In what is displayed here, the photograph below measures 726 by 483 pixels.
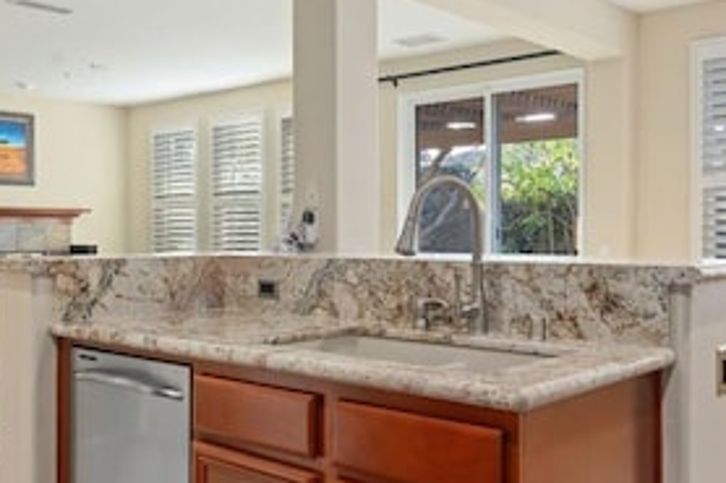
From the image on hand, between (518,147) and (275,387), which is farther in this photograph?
(518,147)

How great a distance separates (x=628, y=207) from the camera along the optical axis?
5729mm

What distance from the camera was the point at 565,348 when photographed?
2082 millimetres

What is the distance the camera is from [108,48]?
7207 mm

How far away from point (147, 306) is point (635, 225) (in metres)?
3.85

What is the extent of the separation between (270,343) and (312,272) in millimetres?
637

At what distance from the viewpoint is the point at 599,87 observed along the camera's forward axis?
586 centimetres

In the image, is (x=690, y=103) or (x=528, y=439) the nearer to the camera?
(x=528, y=439)

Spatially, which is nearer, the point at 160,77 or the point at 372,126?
the point at 372,126

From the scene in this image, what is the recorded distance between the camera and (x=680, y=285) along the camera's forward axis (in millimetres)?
1960

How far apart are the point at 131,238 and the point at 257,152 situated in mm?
2424

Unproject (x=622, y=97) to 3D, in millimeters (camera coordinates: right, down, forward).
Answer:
(1775, -979, 5730)

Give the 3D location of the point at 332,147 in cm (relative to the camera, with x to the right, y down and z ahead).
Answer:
(-11, -38, 350)

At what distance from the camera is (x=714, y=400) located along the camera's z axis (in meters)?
2.06

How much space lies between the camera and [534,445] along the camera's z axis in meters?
1.59

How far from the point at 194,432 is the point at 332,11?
6.24 ft

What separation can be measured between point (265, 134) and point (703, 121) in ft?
15.1

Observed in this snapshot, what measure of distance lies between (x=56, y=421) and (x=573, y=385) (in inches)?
68.2

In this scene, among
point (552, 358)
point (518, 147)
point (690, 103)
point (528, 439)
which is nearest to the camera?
point (528, 439)

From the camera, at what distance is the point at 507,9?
4649mm

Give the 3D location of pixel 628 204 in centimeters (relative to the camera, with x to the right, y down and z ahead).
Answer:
(181, -25, 573)

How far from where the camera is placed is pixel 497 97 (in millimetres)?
6789

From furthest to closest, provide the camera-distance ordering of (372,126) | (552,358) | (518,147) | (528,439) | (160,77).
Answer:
(160,77) → (518,147) → (372,126) → (552,358) → (528,439)
